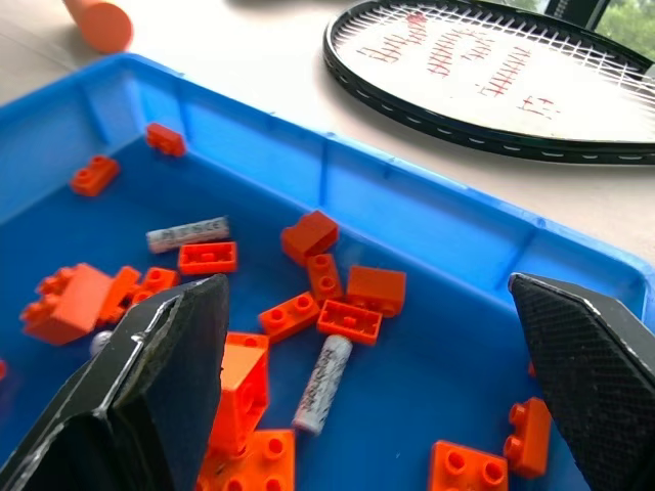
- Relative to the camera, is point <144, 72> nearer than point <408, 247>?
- No
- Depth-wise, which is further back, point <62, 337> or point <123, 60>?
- Point <123, 60>
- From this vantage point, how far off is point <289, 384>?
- 178 millimeters
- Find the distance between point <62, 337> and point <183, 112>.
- 153 millimeters
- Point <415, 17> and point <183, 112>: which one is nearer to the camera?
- Point <183, 112>
